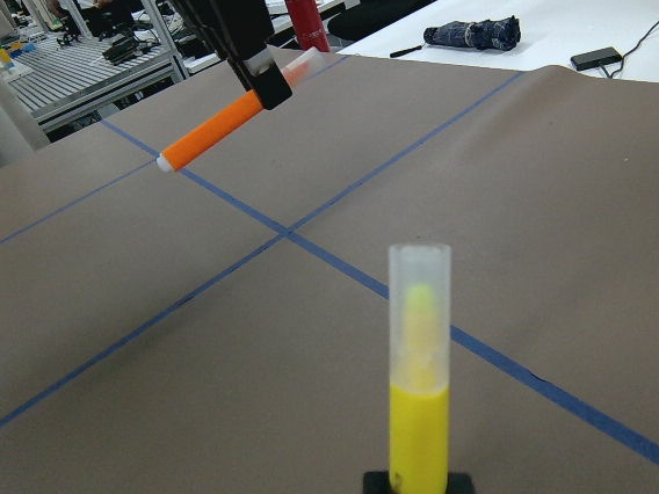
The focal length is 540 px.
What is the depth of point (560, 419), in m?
0.305
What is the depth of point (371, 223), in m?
0.525
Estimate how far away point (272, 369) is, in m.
0.401
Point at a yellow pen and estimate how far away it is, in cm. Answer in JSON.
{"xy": [419, 267], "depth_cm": 13.7}
